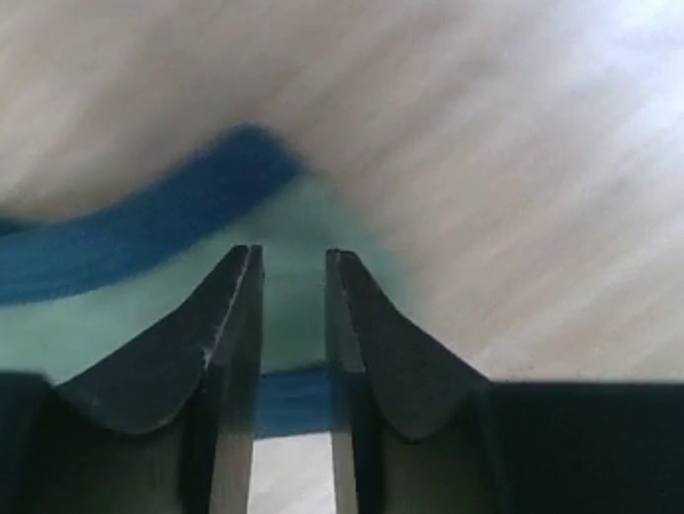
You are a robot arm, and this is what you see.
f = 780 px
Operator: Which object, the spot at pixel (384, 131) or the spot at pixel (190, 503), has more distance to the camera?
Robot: The spot at pixel (384, 131) is more distant.
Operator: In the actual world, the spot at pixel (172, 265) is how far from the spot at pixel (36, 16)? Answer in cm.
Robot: Straight line: 6.7 cm.
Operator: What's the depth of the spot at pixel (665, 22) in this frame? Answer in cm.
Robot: 15.7 cm.
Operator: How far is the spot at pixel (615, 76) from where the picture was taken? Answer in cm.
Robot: I'd estimate 16.1 cm.
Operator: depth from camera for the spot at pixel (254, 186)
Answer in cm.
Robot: 17.8 cm.
